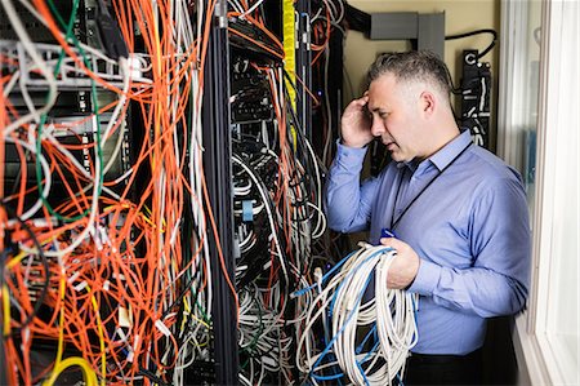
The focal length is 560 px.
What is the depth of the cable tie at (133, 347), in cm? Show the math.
Edges: (139, 335), (127, 361)
Real span ≈ 5.9 cm
Span in the image = √((139 − 127)² + (361 − 335)²) = 29 px
Depth = focal length × real span ÷ span in the image = 560 × 5.9 ÷ 29 = 113.9 cm
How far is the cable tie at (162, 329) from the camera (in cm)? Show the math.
Edges: (156, 320), (169, 336)
Real span ≈ 4.6 cm
Span in the image = √((169 − 156)² + (336 − 320)²) = 21 px
Depth = focal length × real span ÷ span in the image = 560 × 4.6 ÷ 21 = 122.7 cm
